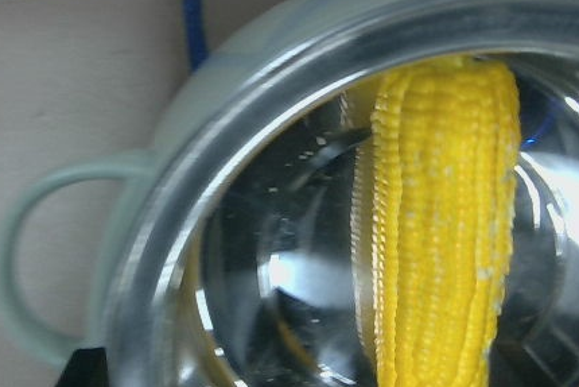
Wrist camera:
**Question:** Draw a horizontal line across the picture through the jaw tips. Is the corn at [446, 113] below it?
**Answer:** No.

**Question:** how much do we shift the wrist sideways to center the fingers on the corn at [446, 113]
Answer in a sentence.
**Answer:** It's 5.2 cm right.

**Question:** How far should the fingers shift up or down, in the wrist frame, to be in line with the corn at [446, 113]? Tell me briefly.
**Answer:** 6.0 cm up relative to the gripper axis.

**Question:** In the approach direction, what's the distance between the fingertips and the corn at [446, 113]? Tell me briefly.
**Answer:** The corn at [446, 113]: 4.8 cm.

